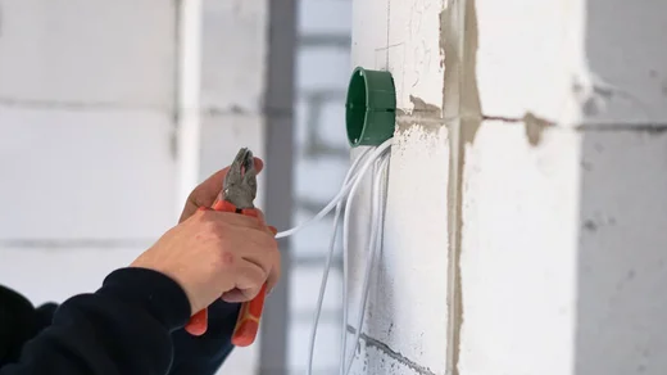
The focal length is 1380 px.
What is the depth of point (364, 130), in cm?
128.2
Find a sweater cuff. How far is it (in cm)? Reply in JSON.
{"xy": [149, 294], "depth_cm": 113.5}
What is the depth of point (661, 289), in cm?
96.4
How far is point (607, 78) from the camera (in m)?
0.953
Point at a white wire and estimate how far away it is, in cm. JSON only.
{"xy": [340, 193], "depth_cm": 132.9}
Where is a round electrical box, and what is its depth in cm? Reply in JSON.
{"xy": [370, 107], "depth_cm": 126.9}
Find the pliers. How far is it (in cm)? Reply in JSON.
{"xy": [236, 204], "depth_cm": 128.9}
